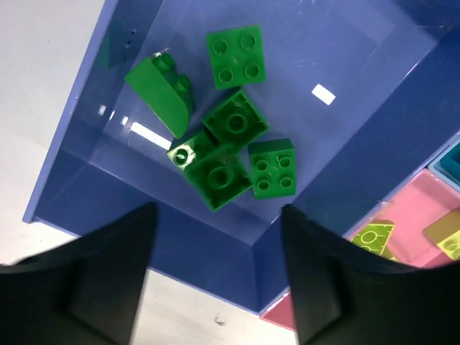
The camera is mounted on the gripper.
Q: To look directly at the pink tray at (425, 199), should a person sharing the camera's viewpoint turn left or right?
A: right
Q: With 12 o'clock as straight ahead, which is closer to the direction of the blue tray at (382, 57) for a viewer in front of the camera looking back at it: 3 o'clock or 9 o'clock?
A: 9 o'clock
